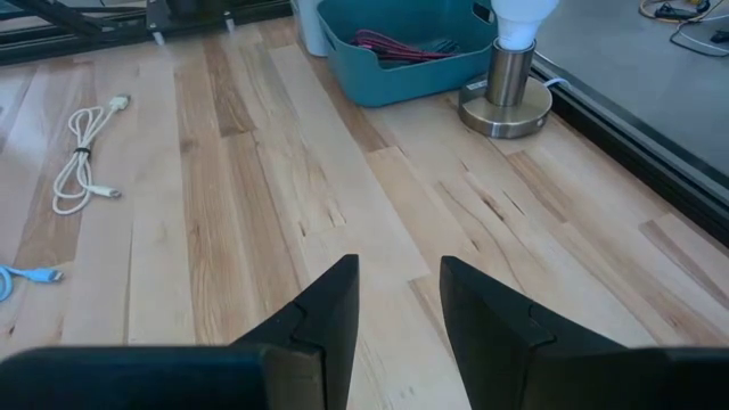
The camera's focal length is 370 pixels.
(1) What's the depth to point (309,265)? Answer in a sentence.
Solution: Seen from the camera, point (309,265) lies at a depth of 11.4 inches.
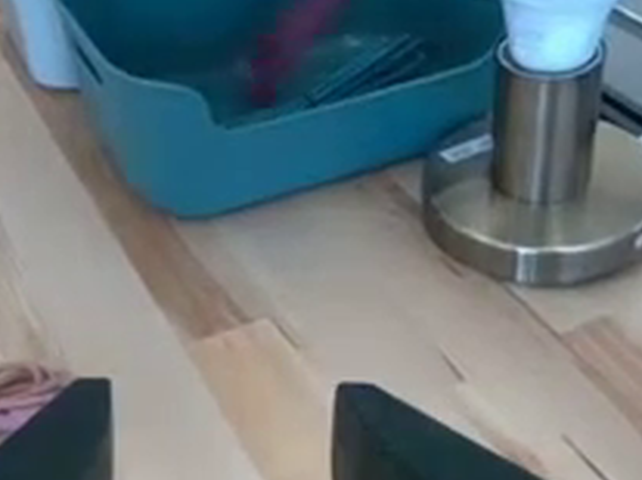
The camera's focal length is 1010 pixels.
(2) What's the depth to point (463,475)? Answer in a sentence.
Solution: Seen from the camera, point (463,475) lies at a depth of 3.3 inches.
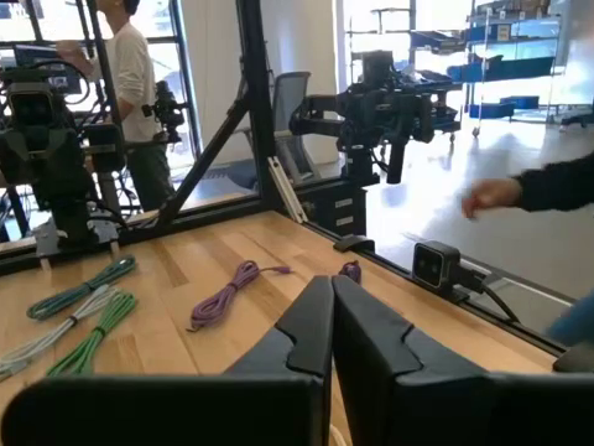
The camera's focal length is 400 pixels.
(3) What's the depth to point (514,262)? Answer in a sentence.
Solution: Seen from the camera, point (514,262) lies at a depth of 91.3 inches.
